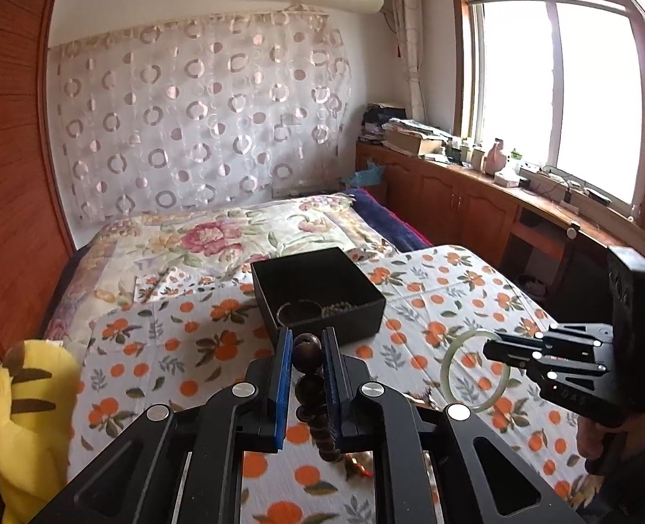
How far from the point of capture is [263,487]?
17.2 cm

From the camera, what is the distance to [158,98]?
57.08 inches

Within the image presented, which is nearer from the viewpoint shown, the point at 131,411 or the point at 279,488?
the point at 279,488

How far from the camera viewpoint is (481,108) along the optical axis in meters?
1.589

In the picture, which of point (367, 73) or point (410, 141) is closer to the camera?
point (410, 141)

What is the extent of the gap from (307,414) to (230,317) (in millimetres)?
268

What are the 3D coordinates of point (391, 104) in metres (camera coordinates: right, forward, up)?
(0.598, 2.039, 1.318)

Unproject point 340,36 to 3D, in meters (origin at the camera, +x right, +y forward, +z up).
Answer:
(0.178, 1.709, 1.819)

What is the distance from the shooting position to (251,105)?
177.3 cm

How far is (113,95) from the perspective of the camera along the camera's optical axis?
1.268 metres

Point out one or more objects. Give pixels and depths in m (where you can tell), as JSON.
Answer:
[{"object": "open black box", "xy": [317, 294], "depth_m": 0.393}, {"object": "bangle", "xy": [454, 357]}, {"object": "wooden counter", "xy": [467, 193], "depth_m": 1.395}, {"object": "yellow plush toy", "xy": [22, 412]}]

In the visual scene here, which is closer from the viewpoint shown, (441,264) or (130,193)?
(441,264)

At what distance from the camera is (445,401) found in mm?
249

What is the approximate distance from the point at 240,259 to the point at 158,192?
131.9 centimetres

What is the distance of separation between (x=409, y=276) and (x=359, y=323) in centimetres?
17.6

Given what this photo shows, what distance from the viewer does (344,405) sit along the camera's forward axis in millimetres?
74

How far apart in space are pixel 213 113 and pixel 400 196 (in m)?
1.480

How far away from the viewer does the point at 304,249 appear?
1.043 m
